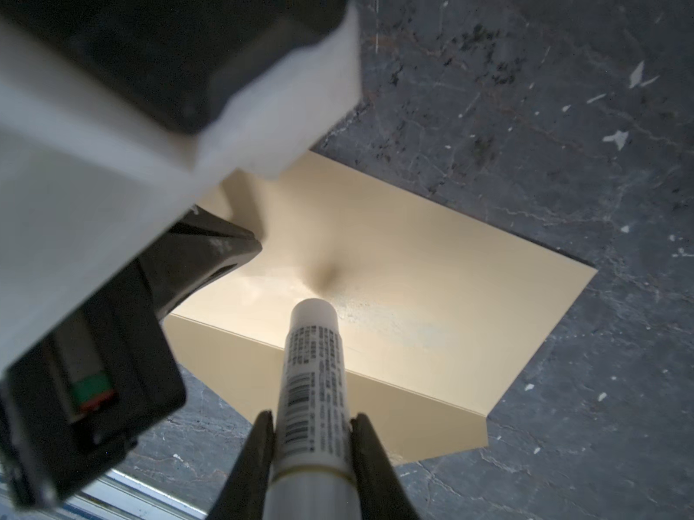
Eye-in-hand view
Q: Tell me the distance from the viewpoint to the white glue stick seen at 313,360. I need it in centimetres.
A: 10.4 cm
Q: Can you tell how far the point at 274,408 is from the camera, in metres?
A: 0.194 m
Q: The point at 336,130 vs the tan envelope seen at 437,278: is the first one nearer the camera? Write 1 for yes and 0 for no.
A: 1
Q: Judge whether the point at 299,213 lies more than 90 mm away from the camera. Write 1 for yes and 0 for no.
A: 1
